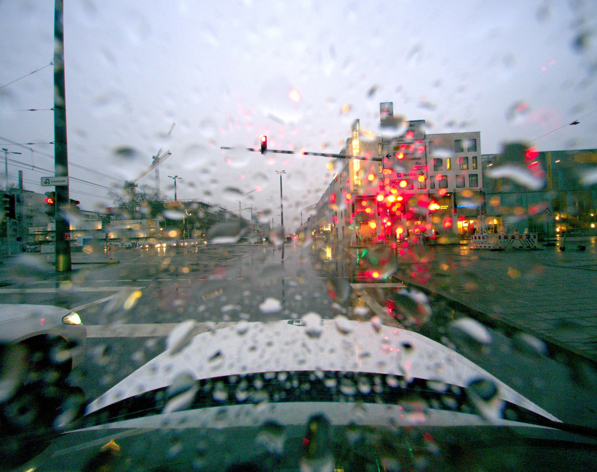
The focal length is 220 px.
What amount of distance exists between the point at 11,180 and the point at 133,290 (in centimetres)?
845

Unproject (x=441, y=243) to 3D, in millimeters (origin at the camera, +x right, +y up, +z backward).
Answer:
(14679, -948, -23563)

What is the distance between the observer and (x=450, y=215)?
47.5 metres

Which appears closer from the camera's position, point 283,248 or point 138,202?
point 283,248

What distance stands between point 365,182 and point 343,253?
46.2 metres

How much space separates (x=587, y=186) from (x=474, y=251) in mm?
59320

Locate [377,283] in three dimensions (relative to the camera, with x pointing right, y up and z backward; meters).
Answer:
(2.32, -1.48, -6.90)

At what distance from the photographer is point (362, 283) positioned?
274 inches

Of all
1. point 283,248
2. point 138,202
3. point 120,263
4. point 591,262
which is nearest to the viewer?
point 591,262

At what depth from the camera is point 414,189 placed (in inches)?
1758

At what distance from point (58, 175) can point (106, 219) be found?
48.8m

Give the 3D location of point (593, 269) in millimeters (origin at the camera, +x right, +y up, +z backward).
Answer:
(8921, -1069, -6859)

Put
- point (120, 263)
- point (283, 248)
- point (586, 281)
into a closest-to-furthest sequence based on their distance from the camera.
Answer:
point (586, 281), point (120, 263), point (283, 248)

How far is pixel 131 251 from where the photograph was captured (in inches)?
2536

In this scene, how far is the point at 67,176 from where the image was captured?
10.0 metres

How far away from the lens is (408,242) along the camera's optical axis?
2704 centimetres

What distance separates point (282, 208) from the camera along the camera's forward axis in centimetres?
4600

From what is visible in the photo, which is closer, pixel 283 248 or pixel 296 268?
pixel 296 268

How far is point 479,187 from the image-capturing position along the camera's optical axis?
145 ft

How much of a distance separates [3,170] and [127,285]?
8.20 meters

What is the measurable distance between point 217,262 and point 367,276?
8743 mm

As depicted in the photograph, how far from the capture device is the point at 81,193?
1046 centimetres

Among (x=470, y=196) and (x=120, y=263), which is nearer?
(x=120, y=263)
